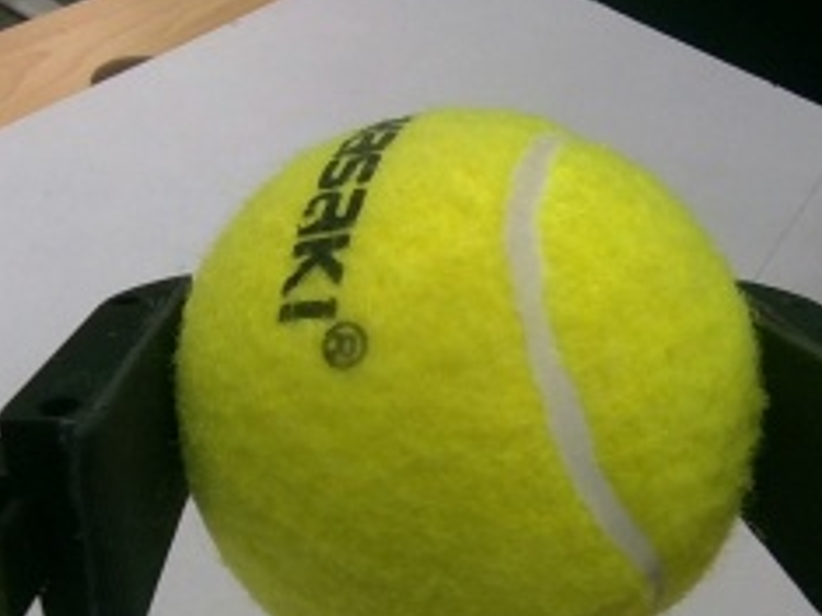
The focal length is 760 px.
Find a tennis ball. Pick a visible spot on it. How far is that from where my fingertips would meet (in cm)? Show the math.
Where the fingertips would meet: at (470, 439), depth ≈ 11.2 cm
Tennis ball: at (470, 393), depth ≈ 7.1 cm
Forward = object depth − fingertip depth = 7.1 − 11.2 = -4.1 cm
Right of the fingertips ≈ -0.4 cm
Down from the fingertips ≈ -0.7 cm
Total distance = √(forward² + right² + down²) = √((-4.1)² + (-0.4)² + (-0.7)²) = 4.2 cm
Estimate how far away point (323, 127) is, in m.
0.36
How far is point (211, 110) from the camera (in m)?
0.36
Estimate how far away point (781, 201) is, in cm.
37.9
